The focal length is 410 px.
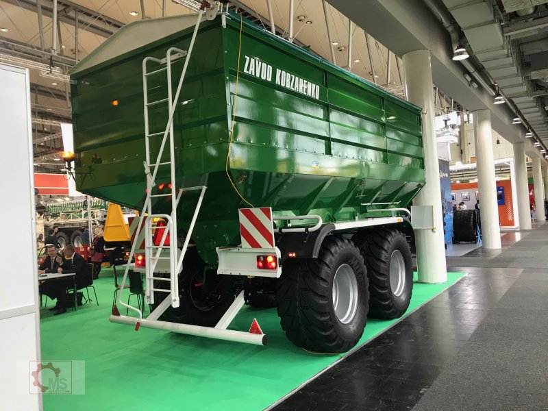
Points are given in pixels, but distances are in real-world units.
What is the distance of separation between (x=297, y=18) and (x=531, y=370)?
12362 mm

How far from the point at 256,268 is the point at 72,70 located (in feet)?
10.2

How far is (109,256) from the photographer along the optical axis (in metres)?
11.8

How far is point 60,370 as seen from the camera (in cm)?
445

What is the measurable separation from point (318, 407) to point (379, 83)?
20.1m

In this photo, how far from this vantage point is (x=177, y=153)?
3730 mm

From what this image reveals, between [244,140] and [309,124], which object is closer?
[244,140]

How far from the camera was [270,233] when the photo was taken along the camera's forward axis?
365 centimetres

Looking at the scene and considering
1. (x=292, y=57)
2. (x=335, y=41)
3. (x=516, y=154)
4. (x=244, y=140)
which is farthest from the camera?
(x=516, y=154)

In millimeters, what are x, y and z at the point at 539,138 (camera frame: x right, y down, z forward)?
(14014, -3562, 21641)

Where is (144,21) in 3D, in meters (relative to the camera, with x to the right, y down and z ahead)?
(-1.27, -1.81, 4.03)

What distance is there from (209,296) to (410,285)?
9.82ft

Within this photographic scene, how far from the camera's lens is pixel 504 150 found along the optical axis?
33906 millimetres

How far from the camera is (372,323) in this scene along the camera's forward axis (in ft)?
18.0

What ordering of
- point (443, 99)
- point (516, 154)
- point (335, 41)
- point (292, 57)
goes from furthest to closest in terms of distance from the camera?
1. point (443, 99)
2. point (516, 154)
3. point (335, 41)
4. point (292, 57)

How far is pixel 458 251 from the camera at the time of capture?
13.4 meters

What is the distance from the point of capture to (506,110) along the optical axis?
16.2 metres

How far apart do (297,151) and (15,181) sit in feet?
7.94

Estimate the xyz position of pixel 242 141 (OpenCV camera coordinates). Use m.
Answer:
(-0.26, -0.54, 3.43)

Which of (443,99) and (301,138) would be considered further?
(443,99)

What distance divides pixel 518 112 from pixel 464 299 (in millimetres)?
12620

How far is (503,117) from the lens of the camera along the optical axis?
15.7m

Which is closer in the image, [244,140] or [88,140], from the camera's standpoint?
[244,140]
